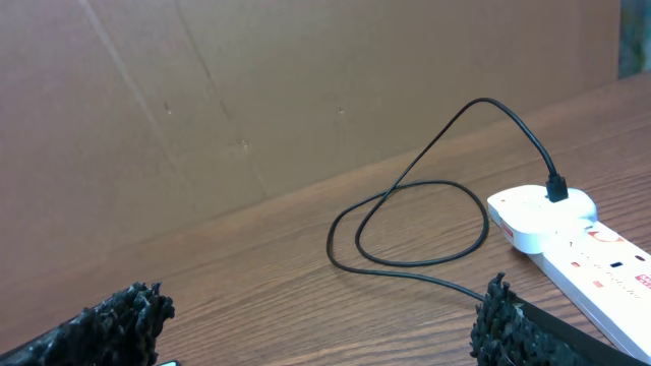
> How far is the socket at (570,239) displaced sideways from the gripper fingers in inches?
8.1 inches to the right
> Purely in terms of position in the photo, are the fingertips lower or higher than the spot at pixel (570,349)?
higher
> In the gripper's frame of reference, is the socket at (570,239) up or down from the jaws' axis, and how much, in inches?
3.4 inches down
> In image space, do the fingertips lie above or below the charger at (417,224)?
below
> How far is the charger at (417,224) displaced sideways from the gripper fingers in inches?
4.6 inches to the right
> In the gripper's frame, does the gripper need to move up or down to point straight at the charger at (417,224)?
down
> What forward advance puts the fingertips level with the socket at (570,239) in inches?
6.3 inches
